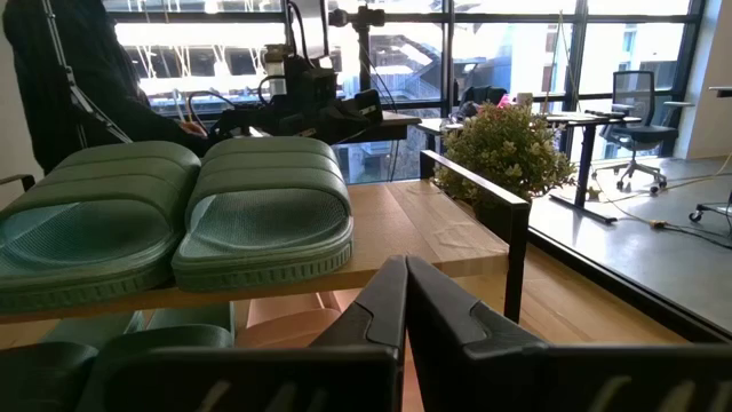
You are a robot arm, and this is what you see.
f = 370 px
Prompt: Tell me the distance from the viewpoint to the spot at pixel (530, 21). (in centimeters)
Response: 361.0 cm.

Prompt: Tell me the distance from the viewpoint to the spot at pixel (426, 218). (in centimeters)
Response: 28.9 cm.

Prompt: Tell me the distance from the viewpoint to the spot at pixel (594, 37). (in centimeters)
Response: 375.3 cm.

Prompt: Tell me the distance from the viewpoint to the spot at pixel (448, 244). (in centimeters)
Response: 25.2 cm.

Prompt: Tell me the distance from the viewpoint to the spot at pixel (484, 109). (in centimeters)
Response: 52.4 cm.

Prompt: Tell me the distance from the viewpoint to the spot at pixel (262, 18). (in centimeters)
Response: 304.0 cm.

